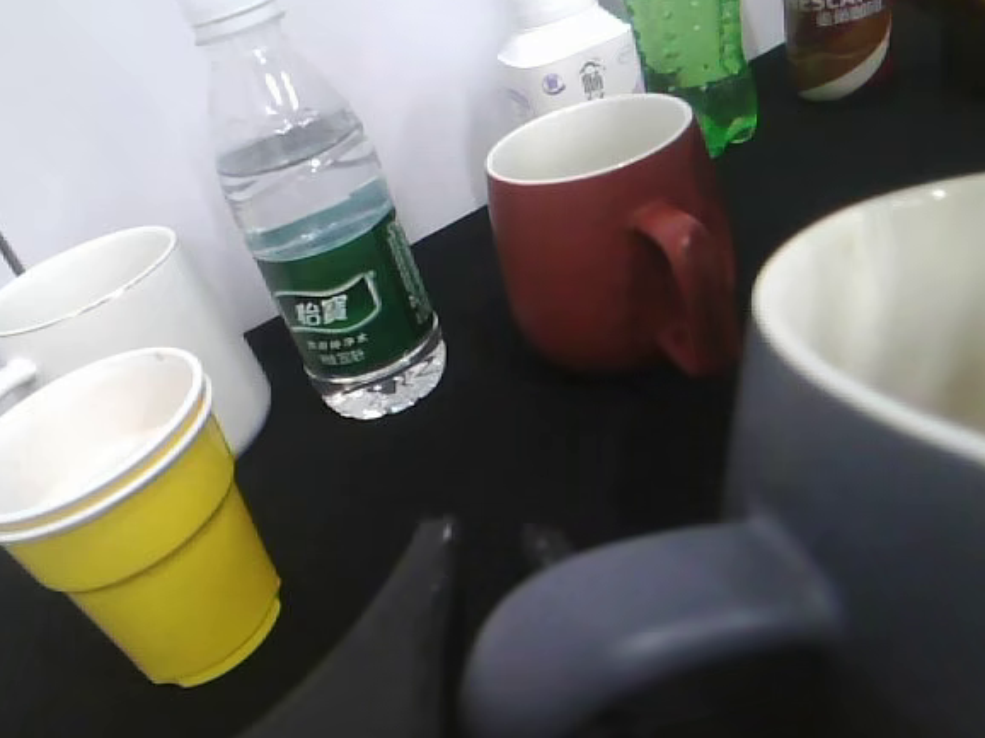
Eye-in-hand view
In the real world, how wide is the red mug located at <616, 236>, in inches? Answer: 3.2
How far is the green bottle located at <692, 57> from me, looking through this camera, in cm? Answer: 43.8
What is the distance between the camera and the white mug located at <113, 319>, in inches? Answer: 11.9
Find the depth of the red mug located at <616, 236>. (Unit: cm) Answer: 27.7
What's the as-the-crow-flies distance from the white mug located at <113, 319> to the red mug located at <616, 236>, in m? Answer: 0.179
